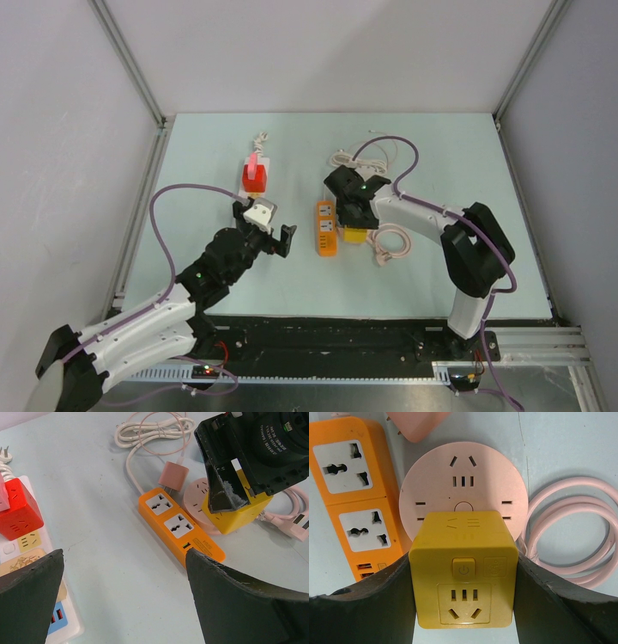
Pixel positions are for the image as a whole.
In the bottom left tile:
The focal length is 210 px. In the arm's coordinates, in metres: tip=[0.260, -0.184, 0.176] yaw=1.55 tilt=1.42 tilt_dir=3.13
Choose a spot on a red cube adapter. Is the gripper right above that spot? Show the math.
Red cube adapter: pixel (14, 511)
Going straight down, the gripper lands at: (133, 603)
Error right in the image ≈ -0.154 m
Error up in the image ≈ 0.104 m
Image right, in the arm's axes = (cos(yaw), sin(yaw)) = (cos(1.55), sin(1.55)) = (0.021, 1.000)
Image up, in the arm's axes = (-sin(yaw), cos(yaw)) = (-1.000, 0.021)
Move = error right * image right + error up * image up = -0.154 * (0.021, 1.000) + 0.104 * (-1.000, 0.021) = (-0.107, -0.152) m
Goal = tip + move = (0.260, -0.184) + (-0.107, -0.152) = (0.153, -0.336) m
Length of the move = sqrt((-0.107)^2 + (-0.152)^2) = 0.186 m
Lined up (within 0.02 m)? 0.186 >= 0.02, so no
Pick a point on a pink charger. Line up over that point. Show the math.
Pink charger: pixel (173, 475)
Going straight down, the gripper lands at: (133, 603)
Error right in the image ≈ 0.077 m
Error up in the image ≈ 0.208 m
Image right, in the arm's axes = (cos(yaw), sin(yaw)) = (cos(1.55), sin(1.55)) = (0.021, 1.000)
Image up, in the arm's axes = (-sin(yaw), cos(yaw)) = (-1.000, 0.021)
Move = error right * image right + error up * image up = 0.077 * (0.021, 1.000) + 0.208 * (-1.000, 0.021) = (-0.206, 0.081) m
Goal = tip + move = (0.260, -0.184) + (-0.206, 0.081) = (0.054, -0.103) m
Length of the move = sqrt((-0.206)^2 + 0.081^2) = 0.221 m
Lined up already (within 0.02 m)? 0.221 >= 0.02, so no
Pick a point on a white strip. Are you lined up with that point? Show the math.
White strip: pixel (29, 542)
Going straight down, the gripper lands at: (133, 603)
Error right in the image ≈ -0.157 m
Error up in the image ≈ 0.086 m
Image right, in the arm's axes = (cos(yaw), sin(yaw)) = (cos(1.55), sin(1.55)) = (0.021, 1.000)
Image up, in the arm's axes = (-sin(yaw), cos(yaw)) = (-1.000, 0.021)
Move = error right * image right + error up * image up = -0.157 * (0.021, 1.000) + 0.086 * (-1.000, 0.021) = (-0.089, -0.155) m
Goal = tip + move = (0.260, -0.184) + (-0.089, -0.155) = (0.171, -0.339) m
Length of the move = sqrt((-0.089)^2 + (-0.155)^2) = 0.179 m
Lined up (within 0.02 m)? 0.179 >= 0.02, so no
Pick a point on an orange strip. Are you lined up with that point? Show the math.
Orange strip: pixel (178, 525)
Going straight down, the gripper lands at: (133, 603)
Error right in the image ≈ 0.073 m
Error up in the image ≈ 0.107 m
Image right, in the arm's axes = (cos(yaw), sin(yaw)) = (cos(1.55), sin(1.55)) = (0.021, 1.000)
Image up, in the arm's axes = (-sin(yaw), cos(yaw)) = (-1.000, 0.021)
Move = error right * image right + error up * image up = 0.073 * (0.021, 1.000) + 0.107 * (-1.000, 0.021) = (-0.105, 0.075) m
Goal = tip + move = (0.260, -0.184) + (-0.105, 0.075) = (0.155, -0.109) m
Length of the move = sqrt((-0.105)^2 + 0.075^2) = 0.129 m
Lined up (within 0.02 m)? 0.129 >= 0.02, so no
